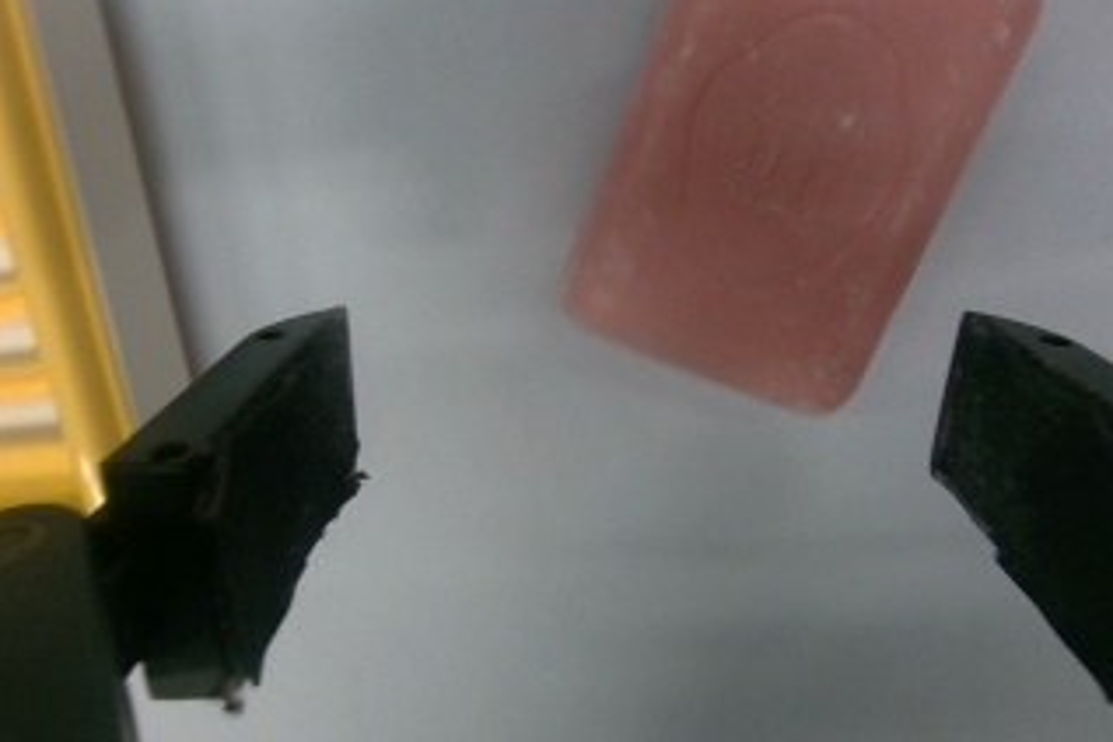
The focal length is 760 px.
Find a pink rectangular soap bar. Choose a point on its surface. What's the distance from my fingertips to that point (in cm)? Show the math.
Where the fingertips would meet: at (629, 365), depth ~ 11.2 cm
Pink rectangular soap bar: at (806, 148), depth ~ 11.5 cm
Forward = object depth - fingertip depth = 11.5 - 11.2 = 0.3 cm
Right of the fingertips ~ 2.7 cm
Down from the fingertips ~ -3.3 cm
Straight-line distance = sqrt(forward**2 + right**2 + down**2) = sqrt(0.3**2 + 2.7**2 + (-3.3)**2) = 4.3 cm
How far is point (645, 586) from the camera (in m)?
0.169
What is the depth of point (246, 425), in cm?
7.1
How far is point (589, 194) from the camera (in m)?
0.149
